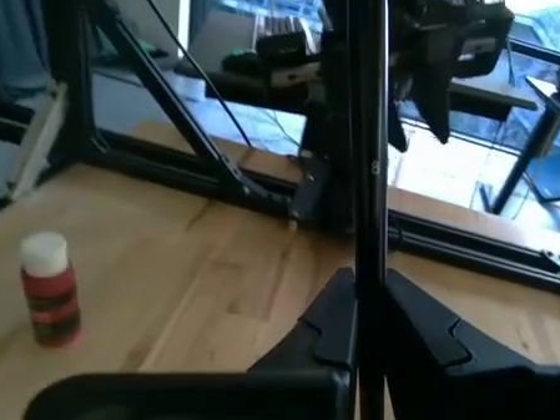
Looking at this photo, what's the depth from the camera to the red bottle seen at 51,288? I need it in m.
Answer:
0.320m
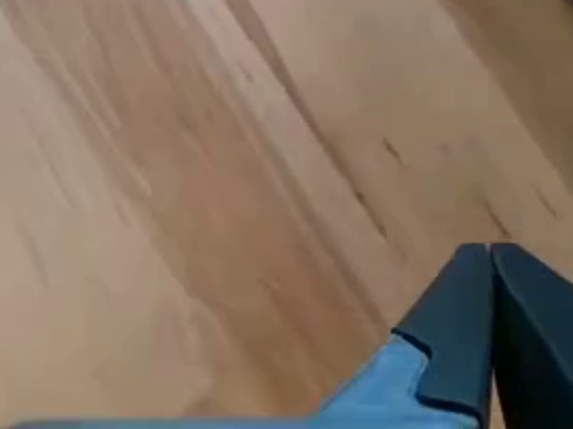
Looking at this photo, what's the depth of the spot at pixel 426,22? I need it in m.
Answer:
0.169m
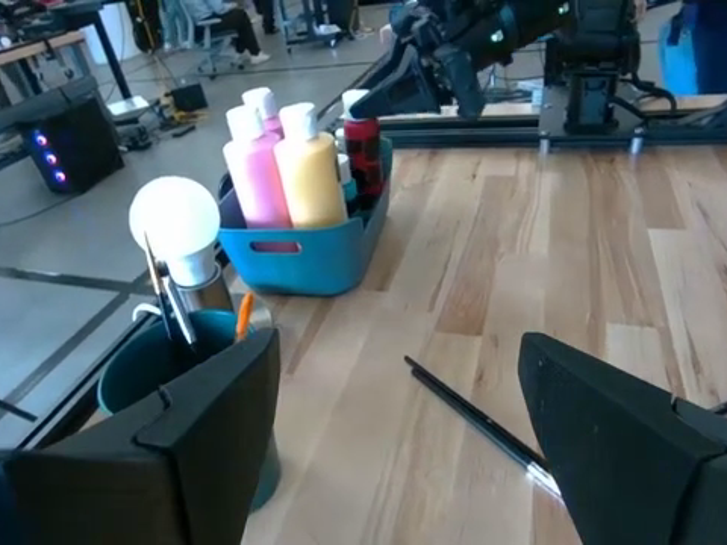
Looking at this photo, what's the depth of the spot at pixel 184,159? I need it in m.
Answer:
3.448m
